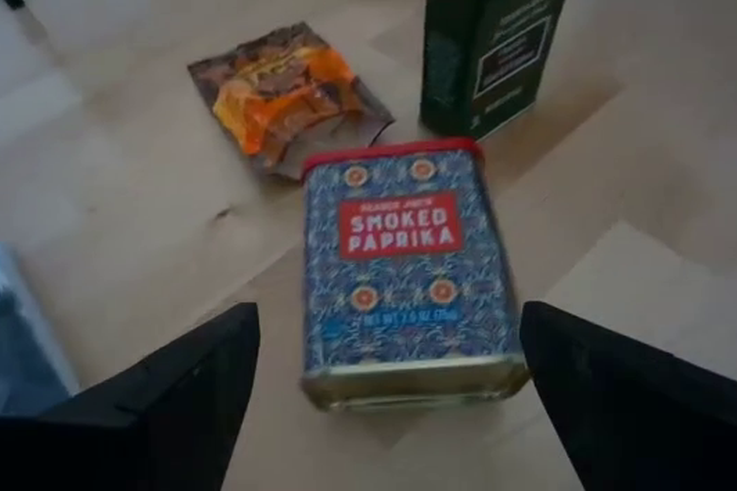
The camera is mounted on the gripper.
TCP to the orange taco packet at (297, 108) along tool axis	12.4cm.
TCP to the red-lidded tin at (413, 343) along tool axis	0.7cm.
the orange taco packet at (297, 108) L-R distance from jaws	3.6cm to the left.
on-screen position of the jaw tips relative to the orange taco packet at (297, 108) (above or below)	Below.
